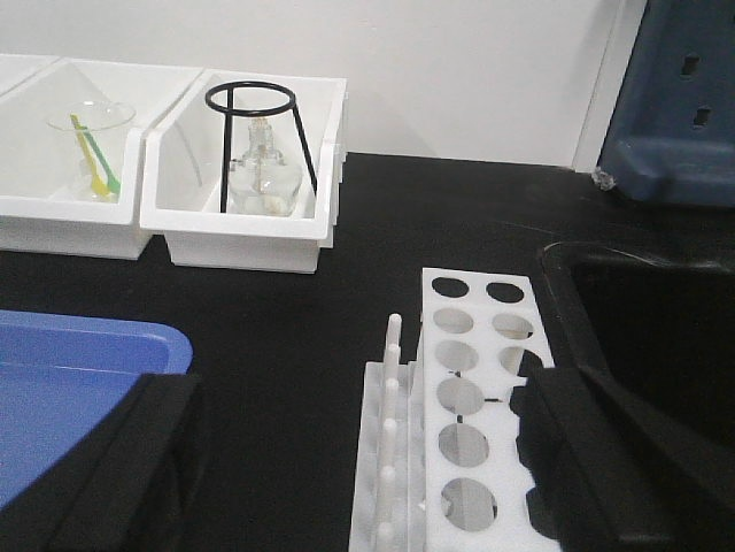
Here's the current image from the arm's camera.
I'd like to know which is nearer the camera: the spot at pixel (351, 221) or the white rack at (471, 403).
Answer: white rack at (471, 403)
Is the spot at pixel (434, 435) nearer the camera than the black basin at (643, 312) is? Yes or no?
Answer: yes
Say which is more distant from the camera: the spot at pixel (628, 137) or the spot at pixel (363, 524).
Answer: spot at pixel (628, 137)
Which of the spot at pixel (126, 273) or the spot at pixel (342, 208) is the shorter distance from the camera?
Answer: spot at pixel (126, 273)
